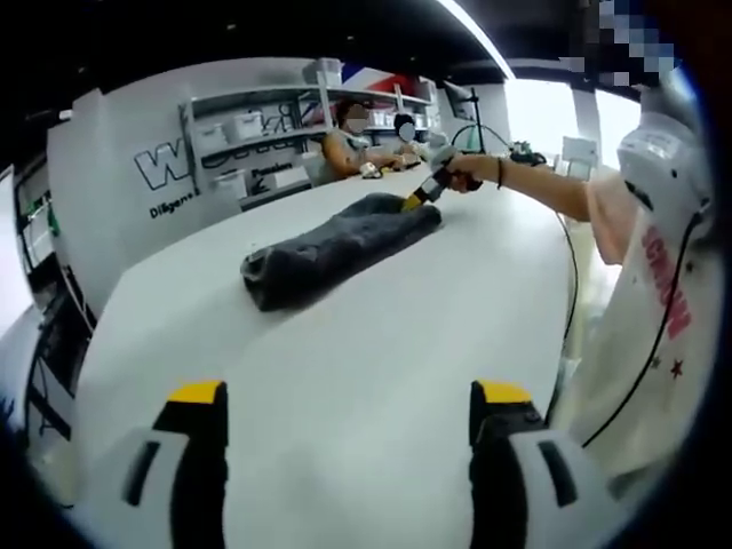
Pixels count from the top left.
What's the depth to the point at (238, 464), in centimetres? 11.7 centimetres
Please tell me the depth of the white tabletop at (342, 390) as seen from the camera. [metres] 0.178 metres
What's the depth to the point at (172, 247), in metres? 0.747 metres
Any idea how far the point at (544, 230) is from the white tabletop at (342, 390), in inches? 19.3 inches
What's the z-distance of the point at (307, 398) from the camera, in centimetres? 17.3 centimetres
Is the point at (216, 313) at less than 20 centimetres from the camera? no
